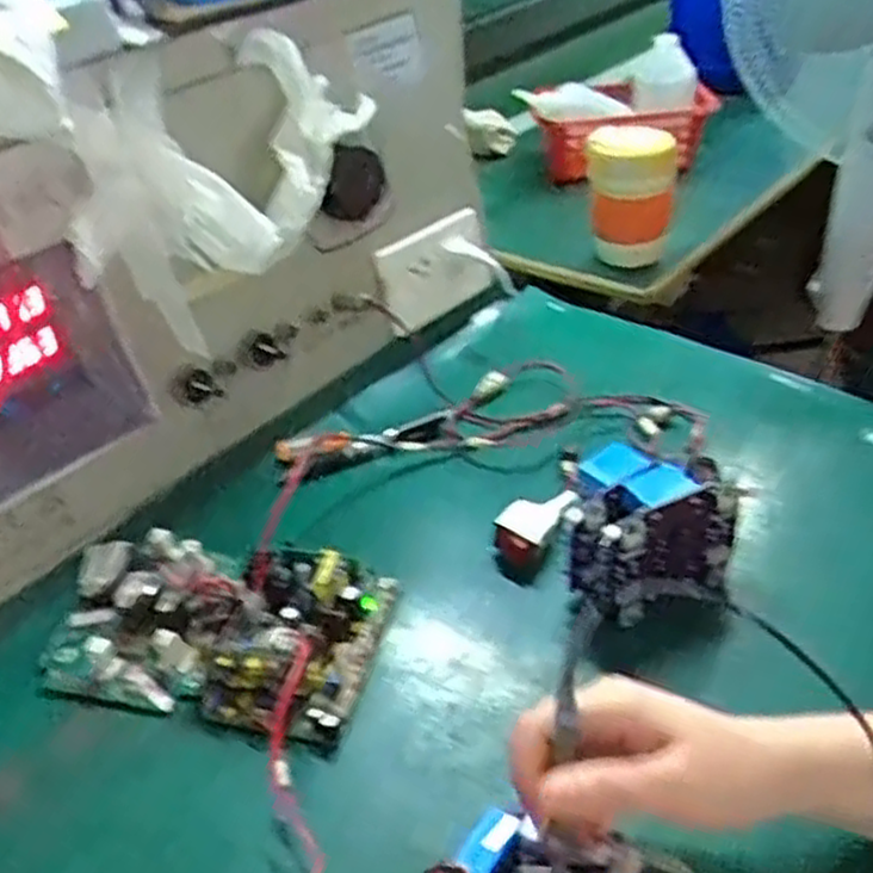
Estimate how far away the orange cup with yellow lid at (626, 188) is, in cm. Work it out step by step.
Endpoints: (631, 125), (631, 269)
Physical span ≈ 15.2 cm
Span in pixels = 269 - 125 = 144 px
Focal length ≈ 920 px
Distance = focal length * physical span / span in pixels = 920 * 15.2 / 144 = 97.1 cm
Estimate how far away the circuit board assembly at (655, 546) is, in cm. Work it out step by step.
Endpoints: (624, 443), (624, 628)
Physical span ≈ 11.4 cm
Span in pixels = 628 - 443 = 185 px
Distance = focal length * physical span / span in pixels = 920 * 11.4 / 185 = 56.7 cm
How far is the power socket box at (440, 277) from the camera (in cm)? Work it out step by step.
Endpoints: (380, 292), (482, 241)
Physical span ≈ 9.7 cm
Span in pixels = sqrt((482 - 380)^2 + (292 - 241)^2) = 114 px
Distance = focal length * physical span / span in pixels = 920 * 9.7 / 114 = 78.3 cm
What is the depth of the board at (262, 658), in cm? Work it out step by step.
Endpoints: (331, 548), (256, 738)
Physical span ≈ 12.2 cm
Span in pixels = sqrt((331 - 256)^2 + (738 - 548)^2) = 204 px
Distance = focal length * physical span / span in pixels = 920 * 12.2 / 204 = 55.0 cm
